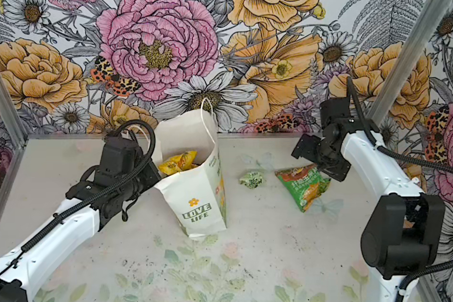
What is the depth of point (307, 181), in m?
1.048
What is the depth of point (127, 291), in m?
0.896
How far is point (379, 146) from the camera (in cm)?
64.6
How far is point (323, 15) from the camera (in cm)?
95.4
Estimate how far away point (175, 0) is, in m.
0.925
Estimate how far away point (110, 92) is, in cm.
113.9
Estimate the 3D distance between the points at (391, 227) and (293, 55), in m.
0.643
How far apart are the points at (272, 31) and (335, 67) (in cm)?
24.1
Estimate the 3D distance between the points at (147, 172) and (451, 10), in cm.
84.5
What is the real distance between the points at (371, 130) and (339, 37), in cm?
43.2
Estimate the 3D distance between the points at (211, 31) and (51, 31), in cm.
43.8
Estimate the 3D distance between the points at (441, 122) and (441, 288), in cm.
42.7
